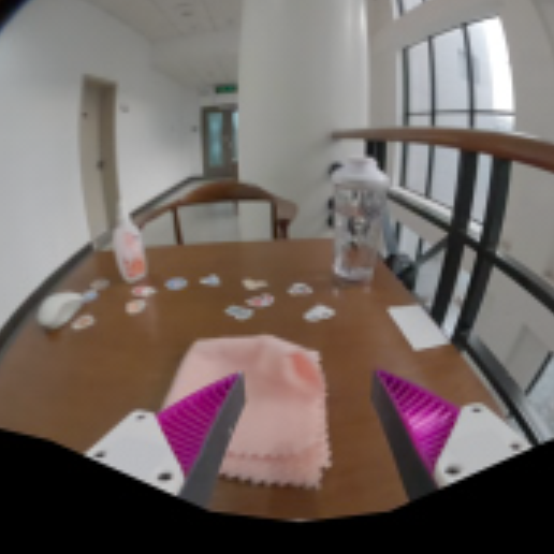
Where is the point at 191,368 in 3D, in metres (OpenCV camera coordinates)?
(-0.087, 0.092, 0.265)

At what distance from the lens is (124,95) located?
9.736ft

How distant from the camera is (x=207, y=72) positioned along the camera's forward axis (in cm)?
477.6

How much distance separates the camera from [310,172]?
142.7cm

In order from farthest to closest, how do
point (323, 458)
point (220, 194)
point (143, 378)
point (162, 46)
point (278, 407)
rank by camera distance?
point (162, 46), point (220, 194), point (143, 378), point (278, 407), point (323, 458)

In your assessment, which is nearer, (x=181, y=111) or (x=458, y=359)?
(x=458, y=359)

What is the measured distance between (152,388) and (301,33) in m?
1.705

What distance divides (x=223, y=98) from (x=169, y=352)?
7463 mm

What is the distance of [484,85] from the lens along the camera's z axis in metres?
2.501

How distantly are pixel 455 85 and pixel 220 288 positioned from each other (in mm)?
5104

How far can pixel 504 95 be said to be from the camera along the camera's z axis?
7.274 feet

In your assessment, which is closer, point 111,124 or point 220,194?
point 220,194

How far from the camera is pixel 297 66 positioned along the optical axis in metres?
1.205

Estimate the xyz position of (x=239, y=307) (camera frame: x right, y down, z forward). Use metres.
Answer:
(-0.055, 0.045, 0.415)

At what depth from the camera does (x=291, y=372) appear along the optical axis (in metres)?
0.252

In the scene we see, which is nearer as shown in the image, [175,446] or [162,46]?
[175,446]

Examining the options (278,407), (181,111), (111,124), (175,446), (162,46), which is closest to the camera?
(175,446)

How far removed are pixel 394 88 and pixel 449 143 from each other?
19.581 ft

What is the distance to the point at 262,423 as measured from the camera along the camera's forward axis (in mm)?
220

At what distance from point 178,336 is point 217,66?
241.58 inches

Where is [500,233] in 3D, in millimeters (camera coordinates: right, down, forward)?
(386, -73, 370)

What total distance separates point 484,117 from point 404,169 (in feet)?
7.972

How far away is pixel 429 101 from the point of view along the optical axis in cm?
387.0
